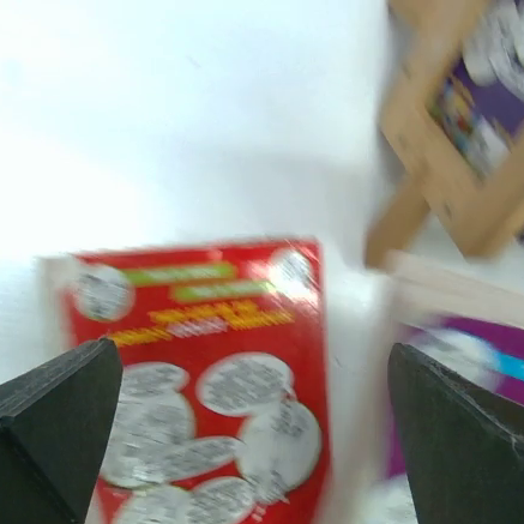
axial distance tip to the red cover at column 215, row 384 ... 3.6 centimeters
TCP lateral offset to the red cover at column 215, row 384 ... 2.0 centimeters to the left
